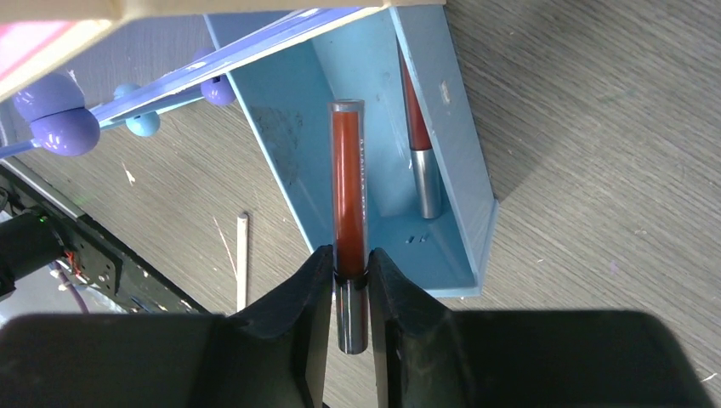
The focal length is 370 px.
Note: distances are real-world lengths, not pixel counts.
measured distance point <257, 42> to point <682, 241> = 205 mm
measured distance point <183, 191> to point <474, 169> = 244 mm
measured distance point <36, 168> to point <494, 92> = 469 mm
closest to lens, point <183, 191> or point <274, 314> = Point <274, 314>
